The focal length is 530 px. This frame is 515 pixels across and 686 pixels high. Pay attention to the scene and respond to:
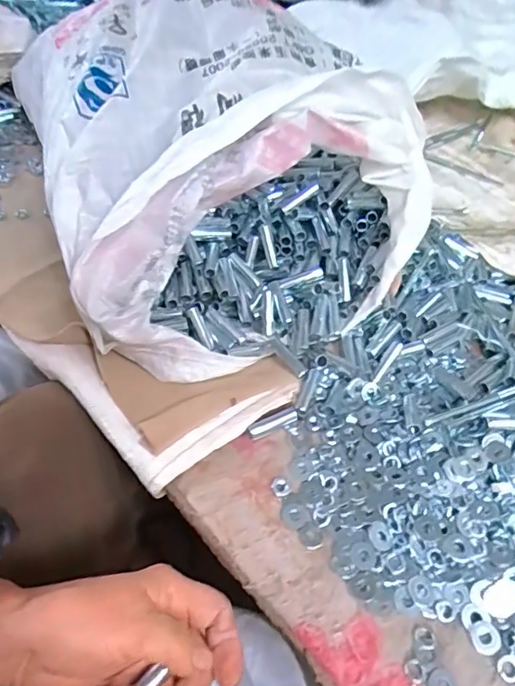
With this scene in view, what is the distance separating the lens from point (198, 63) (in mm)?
540

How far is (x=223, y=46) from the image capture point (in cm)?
54.4

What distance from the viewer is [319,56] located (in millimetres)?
527

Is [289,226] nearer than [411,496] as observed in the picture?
No

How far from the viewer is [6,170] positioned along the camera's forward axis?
2.132 ft

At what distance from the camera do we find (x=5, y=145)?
699 millimetres

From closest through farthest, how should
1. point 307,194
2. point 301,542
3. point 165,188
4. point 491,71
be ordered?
1. point 301,542
2. point 165,188
3. point 307,194
4. point 491,71

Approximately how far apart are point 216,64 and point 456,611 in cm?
52.9

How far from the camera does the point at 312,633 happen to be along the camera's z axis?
34.5cm

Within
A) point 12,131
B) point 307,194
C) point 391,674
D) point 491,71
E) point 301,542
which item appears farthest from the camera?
point 491,71

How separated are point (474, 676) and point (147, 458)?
0.861 ft

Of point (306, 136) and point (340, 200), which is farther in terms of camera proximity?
point (340, 200)

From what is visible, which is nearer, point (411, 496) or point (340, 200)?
point (411, 496)

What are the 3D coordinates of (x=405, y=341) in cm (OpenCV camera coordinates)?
(14.3, -0.2, 51.0)

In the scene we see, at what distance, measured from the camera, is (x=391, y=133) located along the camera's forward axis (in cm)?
47.7

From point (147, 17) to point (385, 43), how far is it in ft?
1.389

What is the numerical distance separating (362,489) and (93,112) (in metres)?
0.414

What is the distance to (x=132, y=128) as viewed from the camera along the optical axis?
0.492m

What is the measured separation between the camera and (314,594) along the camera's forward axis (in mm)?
359

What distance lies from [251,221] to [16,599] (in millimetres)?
379

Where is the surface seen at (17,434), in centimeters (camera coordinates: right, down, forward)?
(-19.8, 7.5, 43.4)

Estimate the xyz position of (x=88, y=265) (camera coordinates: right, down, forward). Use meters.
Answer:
(-0.141, -0.064, 0.432)

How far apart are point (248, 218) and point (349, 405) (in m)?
0.214
